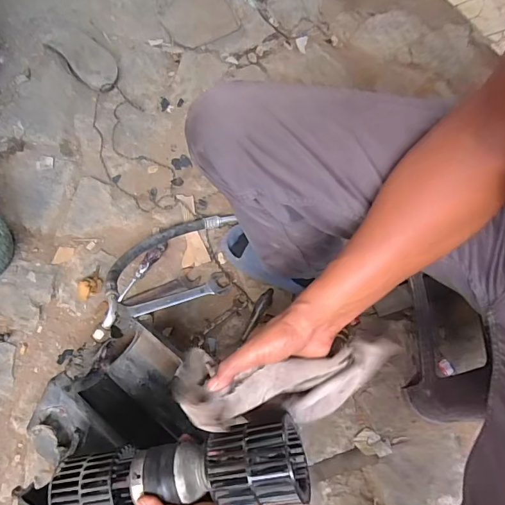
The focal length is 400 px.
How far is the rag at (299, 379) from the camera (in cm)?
45.2
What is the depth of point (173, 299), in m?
0.853
